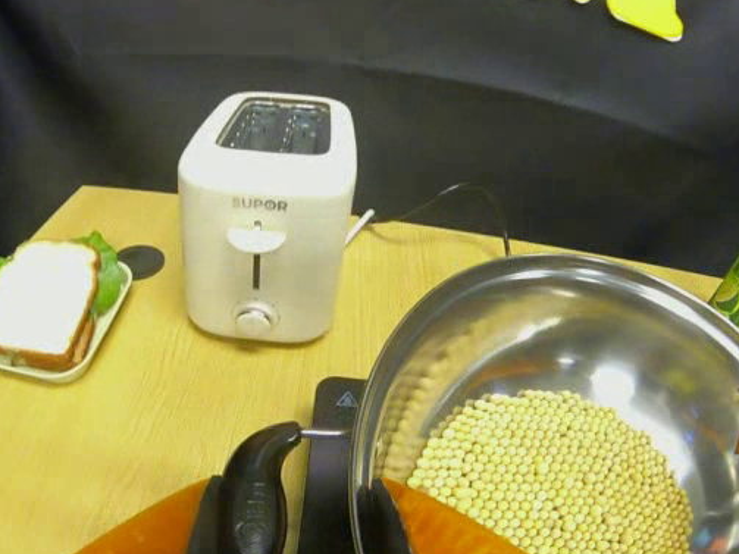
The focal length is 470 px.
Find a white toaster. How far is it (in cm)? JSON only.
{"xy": [268, 162], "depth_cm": 28.2}
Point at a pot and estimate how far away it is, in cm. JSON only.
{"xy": [556, 324], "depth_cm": 23.0}
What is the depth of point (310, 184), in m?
0.272
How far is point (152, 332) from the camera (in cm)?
35.3
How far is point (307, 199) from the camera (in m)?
0.274
